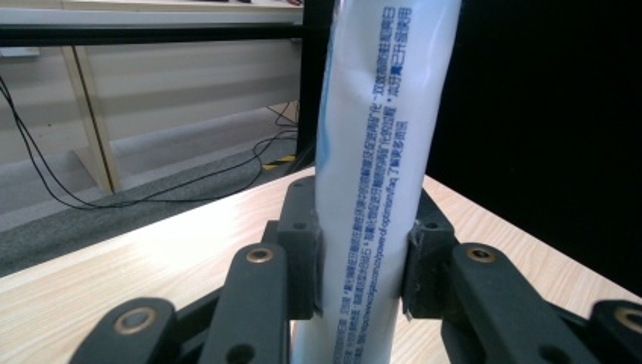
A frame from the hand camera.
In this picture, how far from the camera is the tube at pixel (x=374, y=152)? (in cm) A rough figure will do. The distance between the lens and the tube at pixel (x=374, y=152) is 7 centimetres.
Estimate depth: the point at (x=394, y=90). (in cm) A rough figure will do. In camera coordinates, the point at (x=394, y=90) has a depth of 7 centimetres.
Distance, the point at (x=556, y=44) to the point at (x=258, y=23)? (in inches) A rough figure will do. The point at (x=556, y=44) and the point at (x=258, y=23) are 36 inches apart.
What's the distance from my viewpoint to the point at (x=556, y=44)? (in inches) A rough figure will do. The distance from the camera to the point at (x=556, y=44) is 29 inches.
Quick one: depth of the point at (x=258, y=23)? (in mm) The distance between the lens and the point at (x=258, y=23) is 1178 millimetres.
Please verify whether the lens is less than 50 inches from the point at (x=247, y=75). No.
